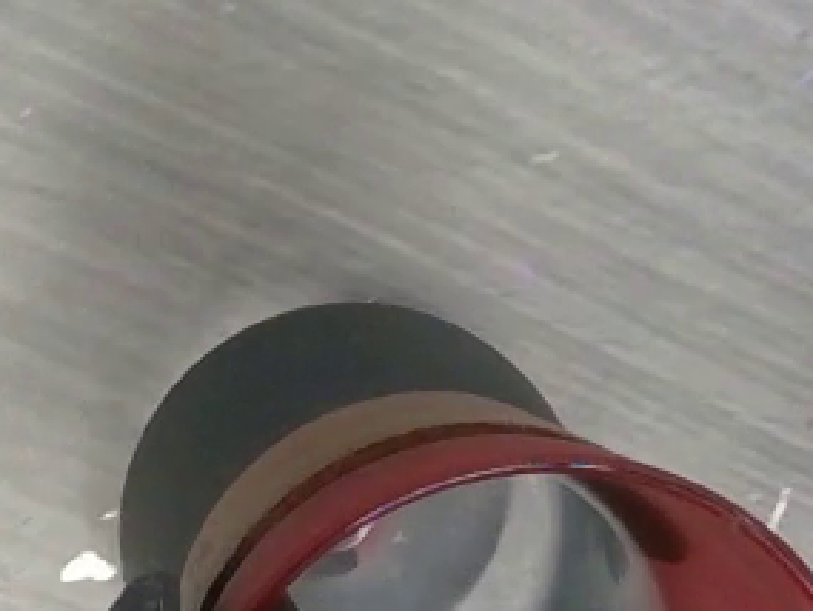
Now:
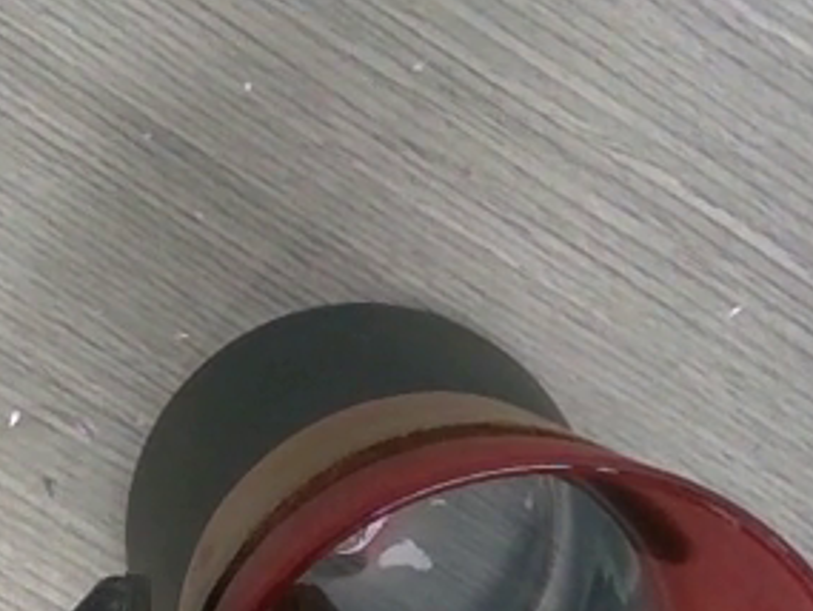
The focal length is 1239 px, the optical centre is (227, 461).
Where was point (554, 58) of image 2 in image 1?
[154, 89]
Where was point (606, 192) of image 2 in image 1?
[223, 208]
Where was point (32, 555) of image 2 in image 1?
out of view
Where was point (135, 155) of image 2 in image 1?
out of view
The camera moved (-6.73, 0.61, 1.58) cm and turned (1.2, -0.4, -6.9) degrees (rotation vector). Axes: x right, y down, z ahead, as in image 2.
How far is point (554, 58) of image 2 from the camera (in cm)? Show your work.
In image 1: (154, 89)
Lens distortion: small
With the camera's turn undone = (154, 89) rotated by (-1.2, 0.4, 6.9) degrees = (206, 112)
Parallax in x = 206 - 554 = -348 px
Pixels from centre = 206 - 227 = -21 px
Depth = (focal length * move right - pixels from centre * move ahead) / parallax = (1239 * (-6.73) - (-21) * 1.58) / (-348) = (-8338.47 - (-33.18)) / (-348) = -8305.29 / (-348) = 23.9 cm
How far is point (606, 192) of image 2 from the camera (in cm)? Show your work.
In image 1: (223, 208)
Lens distortion: small
With the camera's turn undone = (223, 208) rotated by (-1.2, 0.4, 6.9) degrees = (260, 237)
Parallax in x = 260 - 606 = -346 px
Pixels from centre = 260 - 227 = 33 px
Depth = (focal length * move right - pixels from centre * move ahead) / parallax = (1239 * (-6.73) - 33 * 1.58) / (-346) = (-8338.47 - 52.14) / (-346) = -8390.61 / (-346) = 24.3 cm
